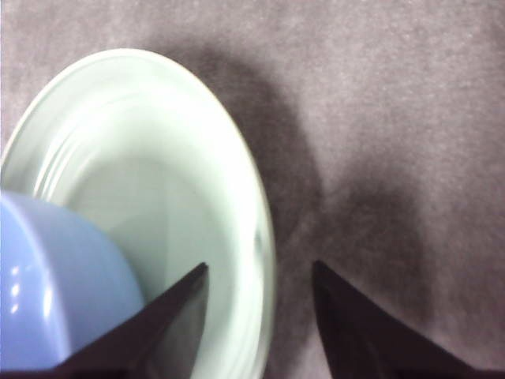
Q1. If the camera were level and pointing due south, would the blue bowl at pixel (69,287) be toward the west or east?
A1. east

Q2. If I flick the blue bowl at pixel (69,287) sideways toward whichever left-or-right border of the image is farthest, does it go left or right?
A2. right

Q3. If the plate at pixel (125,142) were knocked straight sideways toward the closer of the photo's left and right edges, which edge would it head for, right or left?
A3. left

